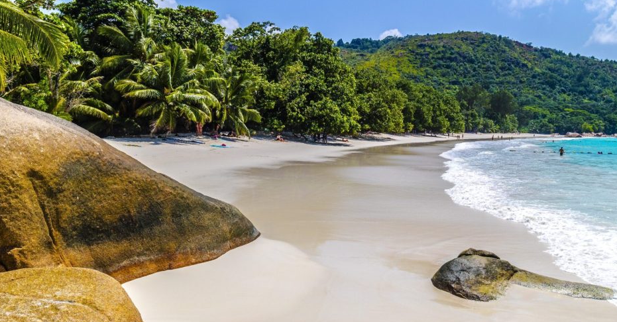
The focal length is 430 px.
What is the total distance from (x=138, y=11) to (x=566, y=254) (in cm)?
3232

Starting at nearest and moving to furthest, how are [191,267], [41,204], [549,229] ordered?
[41,204] → [191,267] → [549,229]

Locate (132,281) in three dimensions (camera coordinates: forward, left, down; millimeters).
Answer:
(5564, 2165, 1519)

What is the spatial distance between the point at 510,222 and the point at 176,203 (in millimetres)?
7807

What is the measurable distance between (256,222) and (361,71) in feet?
198

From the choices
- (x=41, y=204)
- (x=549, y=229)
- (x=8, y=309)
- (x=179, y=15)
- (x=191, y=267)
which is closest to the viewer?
(x=8, y=309)

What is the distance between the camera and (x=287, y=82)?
43.3m

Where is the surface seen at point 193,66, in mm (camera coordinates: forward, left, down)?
(34865, 8724, -7236)

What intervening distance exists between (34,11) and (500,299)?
23.8 m

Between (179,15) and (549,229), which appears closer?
(549,229)

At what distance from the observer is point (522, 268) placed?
6723mm

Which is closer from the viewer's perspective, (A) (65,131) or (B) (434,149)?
(A) (65,131)

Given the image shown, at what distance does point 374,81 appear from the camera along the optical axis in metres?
63.9

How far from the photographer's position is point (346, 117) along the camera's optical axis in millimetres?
42669

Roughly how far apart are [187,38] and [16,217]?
3575 centimetres

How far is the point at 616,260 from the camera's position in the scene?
707 cm

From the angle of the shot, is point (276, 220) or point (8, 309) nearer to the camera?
point (8, 309)

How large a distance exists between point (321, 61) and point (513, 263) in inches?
1640

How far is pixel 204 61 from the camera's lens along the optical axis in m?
35.1

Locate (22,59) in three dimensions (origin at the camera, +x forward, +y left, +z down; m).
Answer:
(14.51, 8.70, -3.07)

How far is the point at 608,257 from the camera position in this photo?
284 inches

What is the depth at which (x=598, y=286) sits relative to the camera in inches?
225

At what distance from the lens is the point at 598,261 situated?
7038mm
